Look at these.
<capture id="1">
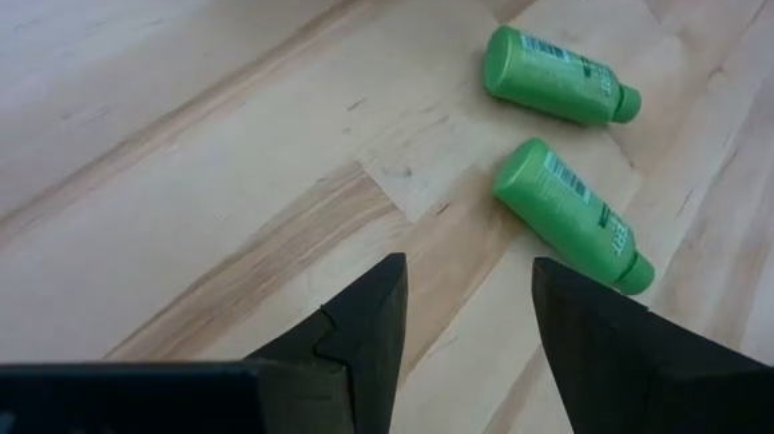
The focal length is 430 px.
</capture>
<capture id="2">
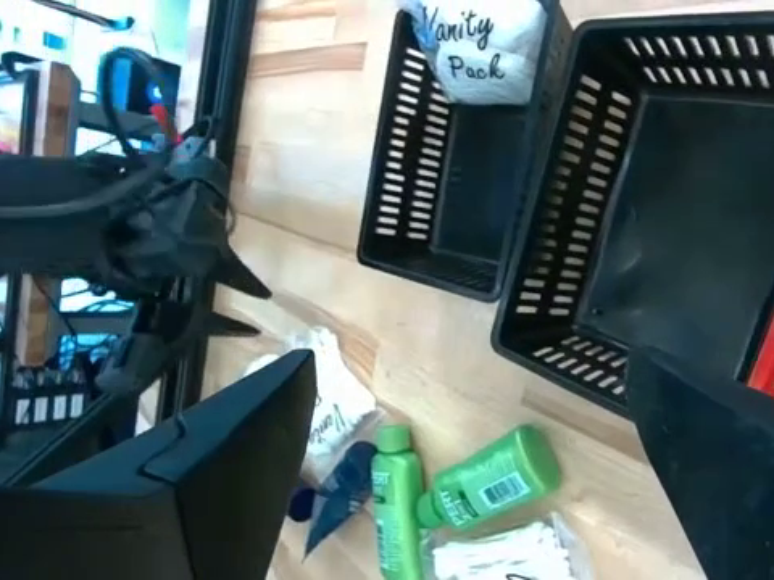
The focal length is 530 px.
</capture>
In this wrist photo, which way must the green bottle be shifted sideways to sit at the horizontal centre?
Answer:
left
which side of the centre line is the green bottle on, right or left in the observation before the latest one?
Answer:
right
